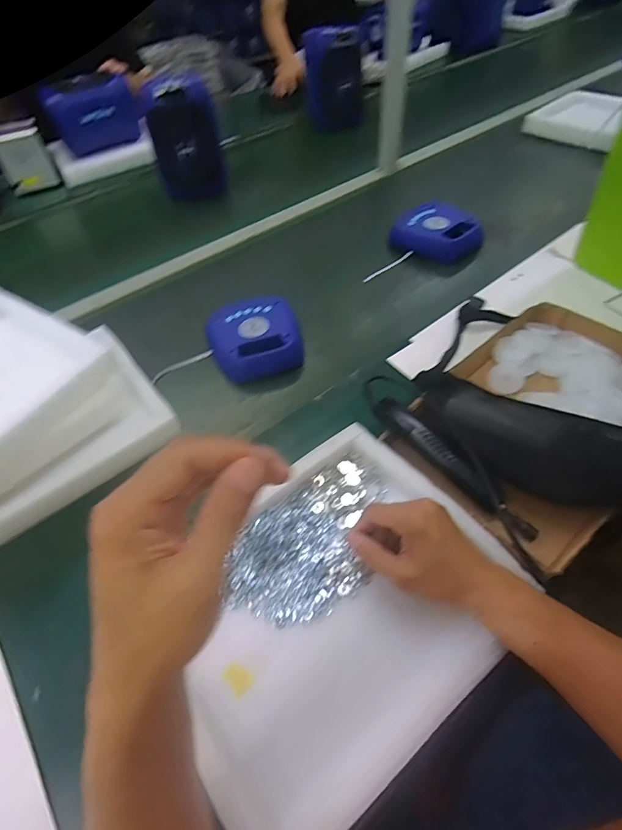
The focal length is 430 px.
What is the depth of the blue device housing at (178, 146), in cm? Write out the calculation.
Opposite edges: (171, 75), (199, 202)
Physical size: about 33.4 cm
Size in the image = sqrt((199 - 171)^2 + (202 - 75)^2) = 130 px
Distance from the camera = focal length * physical size / size in the image = 430 * 33.4 / 130 = 110.5 cm
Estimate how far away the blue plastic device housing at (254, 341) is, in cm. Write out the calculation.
Opposite edges: (211, 351), (299, 326)
Physical size: about 16.4 cm
Size in the image = sqrt((299 - 211)^2 + (351 - 326)^2) = 91 px
Distance from the camera = focal length * physical size / size in the image = 430 * 16.4 / 91 = 77.5 cm
